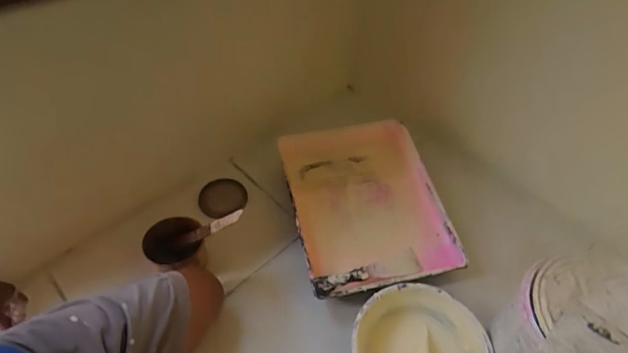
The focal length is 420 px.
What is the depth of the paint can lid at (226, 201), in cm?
84.8
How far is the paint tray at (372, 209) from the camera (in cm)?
83.1
